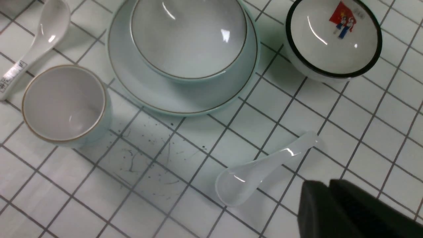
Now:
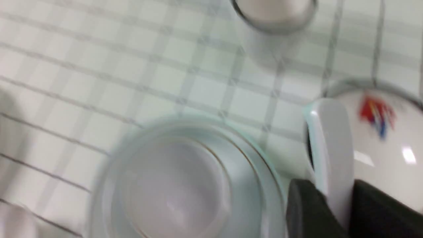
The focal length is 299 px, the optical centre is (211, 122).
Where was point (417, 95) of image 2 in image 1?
[379, 16]
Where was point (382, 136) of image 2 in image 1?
[341, 35]
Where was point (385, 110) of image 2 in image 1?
[350, 15]
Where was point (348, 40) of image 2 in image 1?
out of view
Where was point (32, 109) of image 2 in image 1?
out of view
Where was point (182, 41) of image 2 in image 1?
out of view
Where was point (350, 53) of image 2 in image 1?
out of view
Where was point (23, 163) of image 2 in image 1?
out of view
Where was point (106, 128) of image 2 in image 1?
out of view
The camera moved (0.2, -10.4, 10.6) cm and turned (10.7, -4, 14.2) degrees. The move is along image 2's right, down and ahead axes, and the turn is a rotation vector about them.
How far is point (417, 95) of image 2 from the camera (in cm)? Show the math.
Match in image 1: (379, 16)
Lens distortion: small
With the camera's turn undone = (379, 16) rotated by (-10.7, 4, -14.2) degrees = (372, 33)
Shift in y = 33 - 95 = -62 px
Pixels from centre = 33 - 122 = -89 px
Depth = (focal length * move down - pixels from centre * move ahead) / shift = (299 * (-10.4) - (-89) * 10.6) / (-62) = (-3109.6 - (-943.4)) / (-62) = -2166.2 / (-62) = 34.9 cm
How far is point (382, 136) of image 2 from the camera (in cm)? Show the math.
Match in image 1: (341, 35)
Lens distortion: small
With the camera's turn undone = (341, 35) rotated by (-10.7, 4, -14.2) degrees = (341, 60)
Shift in y = 60 - 136 = -76 px
Pixels from centre = 60 - 122 = -62 px
Depth = (focal length * move down - pixels from centre * move ahead) / shift = (299 * (-10.4) - (-62) * 10.6) / (-76) = (-3109.6 - (-657.2)) / (-76) = -2452.4 / (-76) = 32.3 cm
